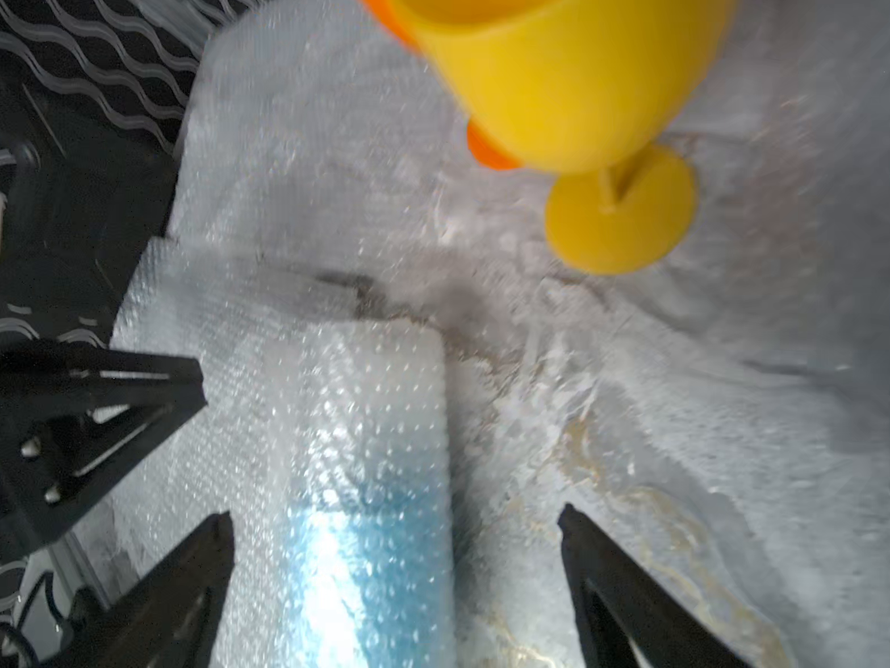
> The gripper must shift which way to line up with the yellow plastic goblet @ (573, 67), left or right?
right
> If the hand keeps moving straight where it points, how far until the fingertips are level with the yellow plastic goblet @ (573, 67)? A rough figure will do.
roughly 2 in
